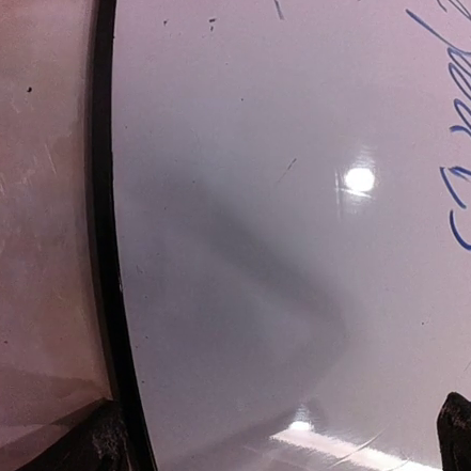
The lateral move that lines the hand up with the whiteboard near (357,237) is 0.03 metres right.
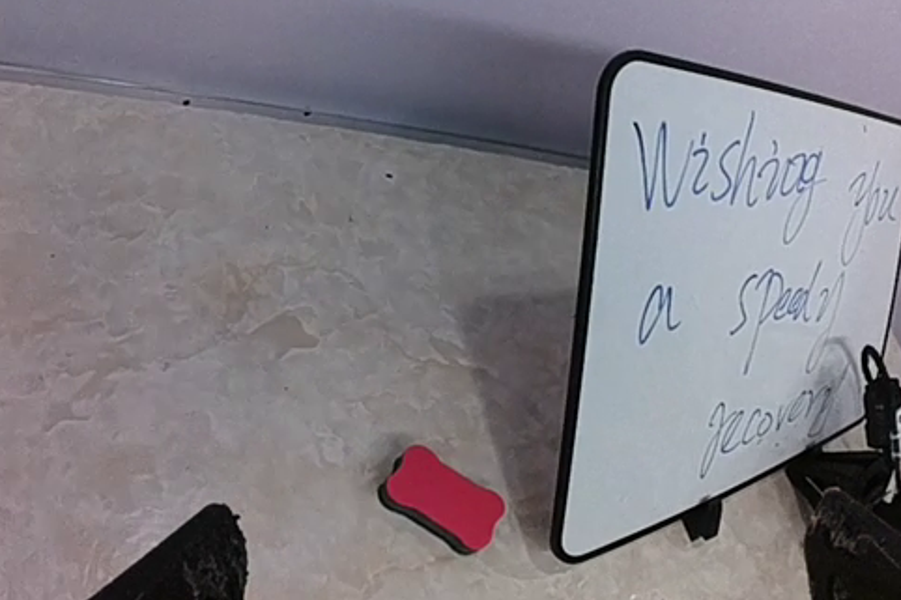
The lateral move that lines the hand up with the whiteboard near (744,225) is 0.15 metres right.
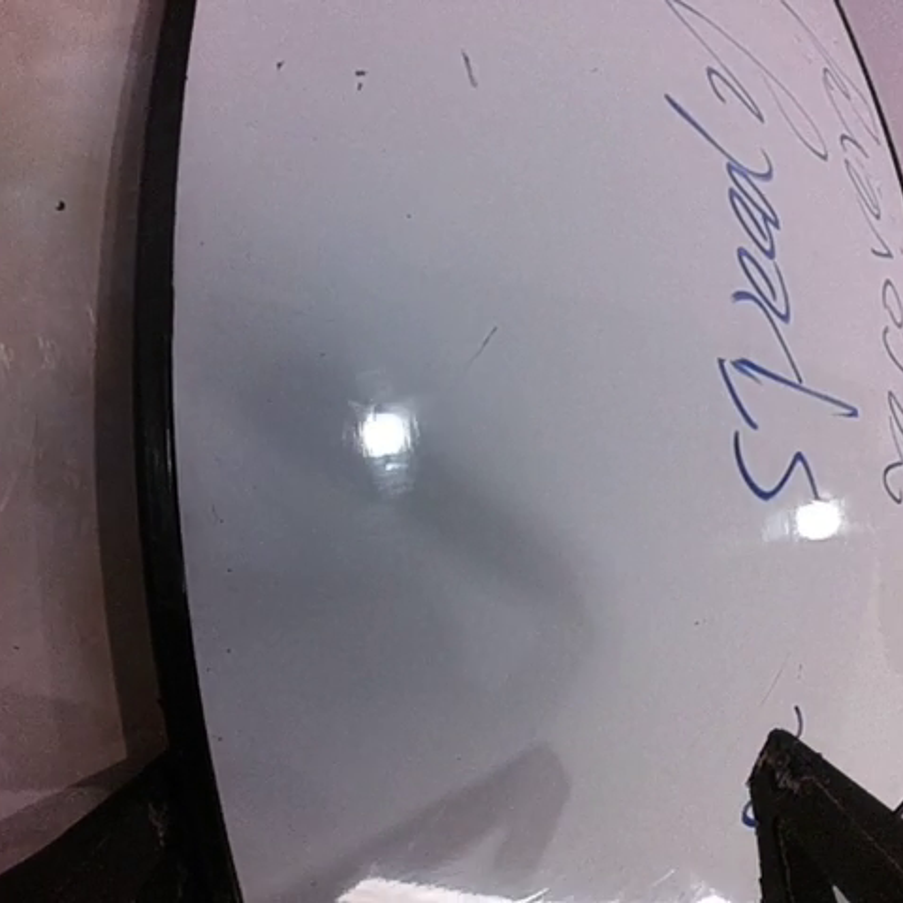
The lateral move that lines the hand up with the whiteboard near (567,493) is 0.02 metres right.
